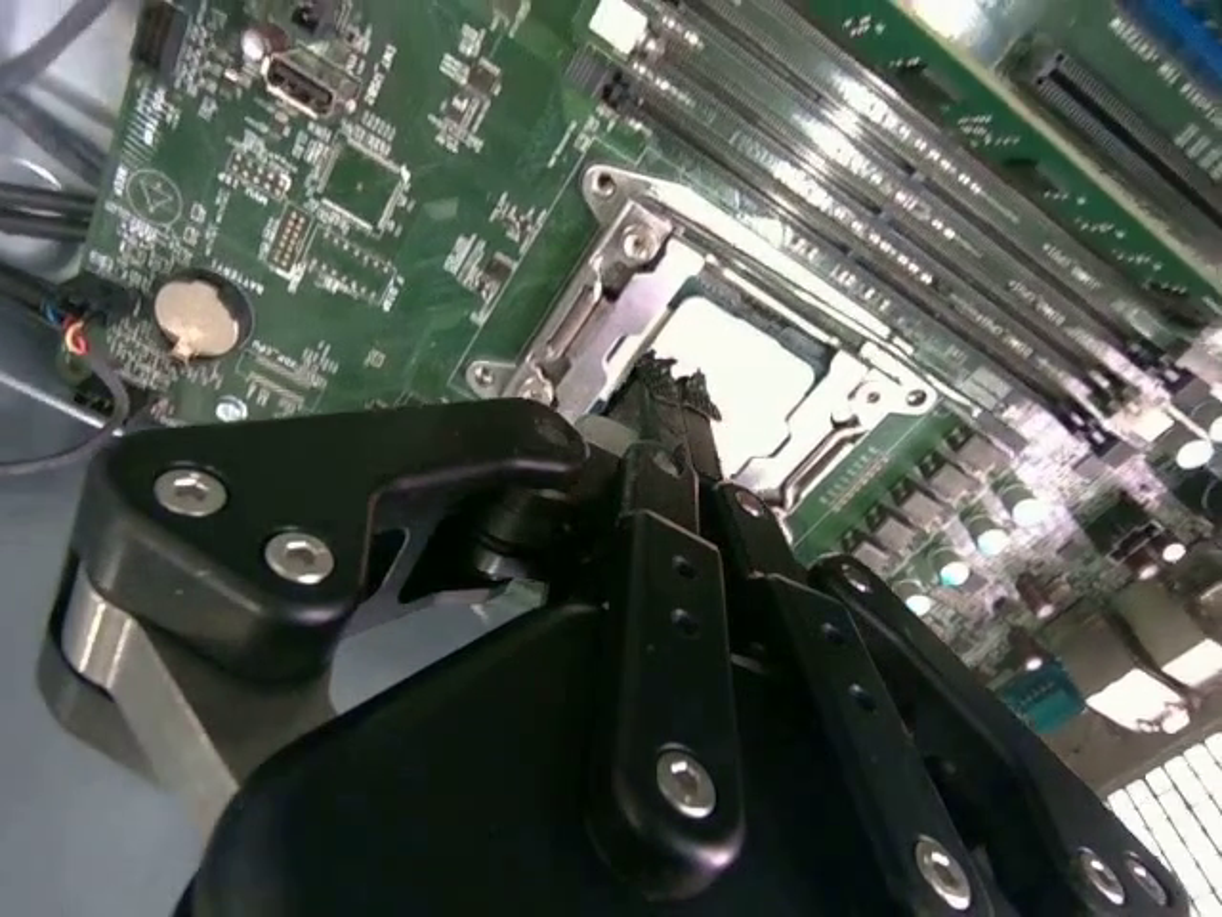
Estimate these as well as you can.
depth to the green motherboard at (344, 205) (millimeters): 171
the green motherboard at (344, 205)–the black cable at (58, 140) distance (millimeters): 74
